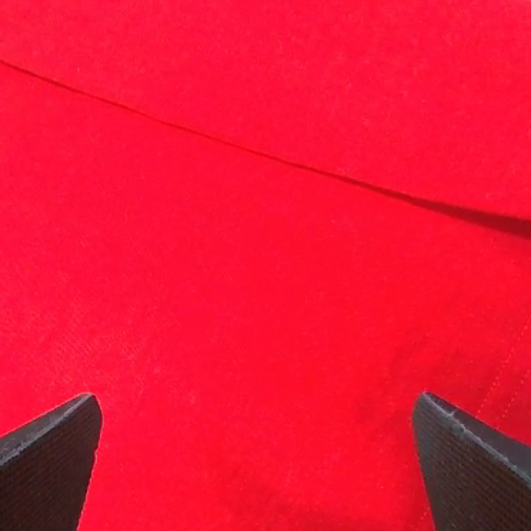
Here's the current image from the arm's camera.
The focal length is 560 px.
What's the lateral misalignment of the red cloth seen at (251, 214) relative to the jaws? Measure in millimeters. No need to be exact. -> 2 mm left
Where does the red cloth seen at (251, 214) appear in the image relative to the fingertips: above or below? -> above
